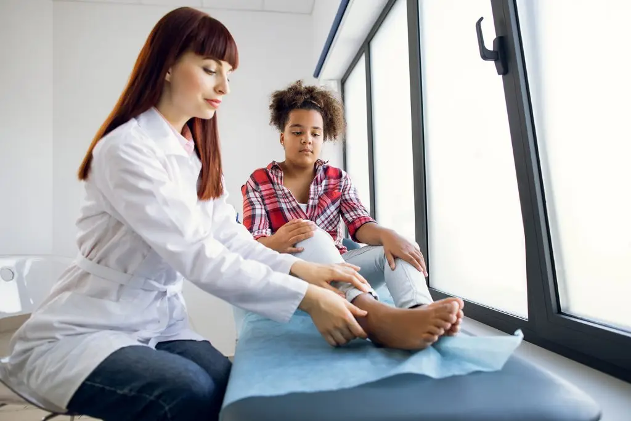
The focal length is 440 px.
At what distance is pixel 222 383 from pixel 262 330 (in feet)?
0.46

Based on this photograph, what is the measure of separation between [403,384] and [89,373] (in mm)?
494

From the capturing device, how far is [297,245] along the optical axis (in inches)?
46.3

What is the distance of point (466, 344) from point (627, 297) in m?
0.42

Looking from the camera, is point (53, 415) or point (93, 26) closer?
point (53, 415)

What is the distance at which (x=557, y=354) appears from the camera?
40.7 inches

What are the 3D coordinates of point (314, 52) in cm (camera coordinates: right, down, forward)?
(-1, -118, 325)

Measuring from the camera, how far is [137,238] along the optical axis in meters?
0.83

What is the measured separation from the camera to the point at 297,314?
3.59 feet

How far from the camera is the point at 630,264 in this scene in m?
0.85

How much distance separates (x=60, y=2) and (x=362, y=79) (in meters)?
2.17

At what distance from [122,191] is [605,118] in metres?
0.97

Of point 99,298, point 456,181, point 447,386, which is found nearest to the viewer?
point 447,386

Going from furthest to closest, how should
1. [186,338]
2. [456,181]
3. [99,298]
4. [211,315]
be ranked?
[211,315] → [456,181] → [186,338] → [99,298]

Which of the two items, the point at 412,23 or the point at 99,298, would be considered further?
the point at 412,23

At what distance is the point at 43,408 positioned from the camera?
78 centimetres

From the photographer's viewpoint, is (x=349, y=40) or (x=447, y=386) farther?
(x=349, y=40)

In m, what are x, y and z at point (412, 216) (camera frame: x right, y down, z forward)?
(0.47, 0.03, 2.09)

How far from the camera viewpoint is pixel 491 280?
140 cm

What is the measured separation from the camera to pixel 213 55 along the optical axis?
918 millimetres

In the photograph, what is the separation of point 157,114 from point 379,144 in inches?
71.2

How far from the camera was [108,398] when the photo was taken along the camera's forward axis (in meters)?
0.70

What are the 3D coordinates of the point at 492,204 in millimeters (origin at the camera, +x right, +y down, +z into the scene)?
(554, -19, 1364)
